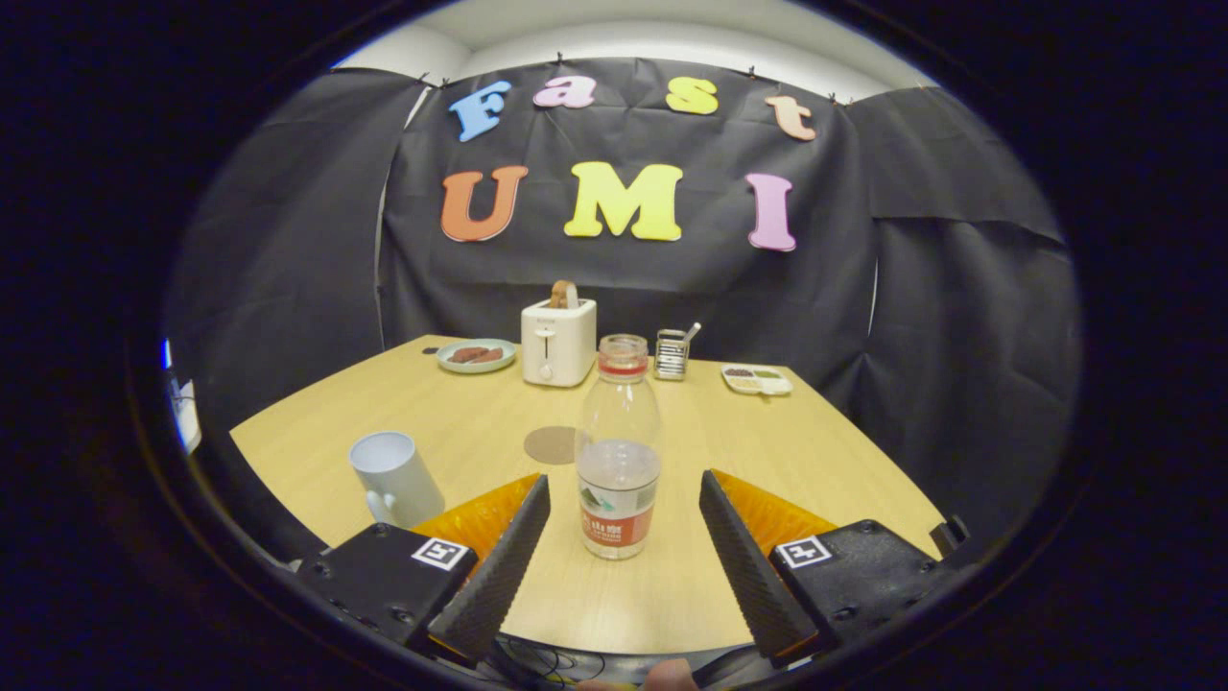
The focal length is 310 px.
- the bottle est. width (metres): 0.050
- deeper object, the bottle vs the cup at <386, 459>: cup
- direct distance the plate at <748, 377>–the cup at <386, 459> (metres): 0.706
- camera depth of the plate at <748, 377> (metres): 0.694
